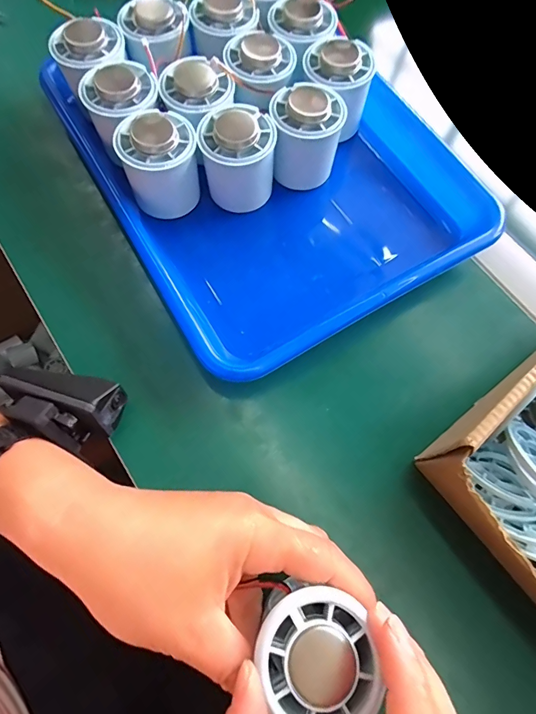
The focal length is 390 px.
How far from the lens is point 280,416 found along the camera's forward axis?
0.268m

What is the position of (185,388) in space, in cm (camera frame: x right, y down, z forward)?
(-5.7, 2.2, 27.3)

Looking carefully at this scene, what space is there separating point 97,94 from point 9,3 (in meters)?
0.240

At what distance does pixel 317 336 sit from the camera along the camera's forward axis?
254mm

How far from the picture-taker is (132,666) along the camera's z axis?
0.354 metres

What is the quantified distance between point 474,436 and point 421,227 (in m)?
0.208

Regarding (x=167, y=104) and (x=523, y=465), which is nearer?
(x=523, y=465)

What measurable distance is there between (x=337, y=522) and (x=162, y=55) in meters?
0.360

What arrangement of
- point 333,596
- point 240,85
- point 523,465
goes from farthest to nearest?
point 240,85 → point 523,465 → point 333,596

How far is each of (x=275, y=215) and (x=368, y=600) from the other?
0.282 metres

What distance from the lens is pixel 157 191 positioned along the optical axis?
27.9 cm

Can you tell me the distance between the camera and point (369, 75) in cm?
29.4

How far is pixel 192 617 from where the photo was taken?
0.549ft

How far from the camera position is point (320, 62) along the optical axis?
0.974ft

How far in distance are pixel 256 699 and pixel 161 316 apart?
23.2 centimetres

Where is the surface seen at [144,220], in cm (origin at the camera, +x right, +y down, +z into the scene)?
(-9.7, -10.7, 30.9)

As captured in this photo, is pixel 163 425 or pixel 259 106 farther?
pixel 259 106

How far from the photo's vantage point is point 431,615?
0.229 meters

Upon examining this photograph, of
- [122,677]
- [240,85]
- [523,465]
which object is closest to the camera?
[523,465]

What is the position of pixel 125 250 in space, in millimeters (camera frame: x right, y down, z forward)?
(-111, -83, 305)

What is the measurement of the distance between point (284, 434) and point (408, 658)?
138 millimetres

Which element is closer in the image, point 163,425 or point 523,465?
point 523,465

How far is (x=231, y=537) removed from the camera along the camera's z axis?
0.176 metres
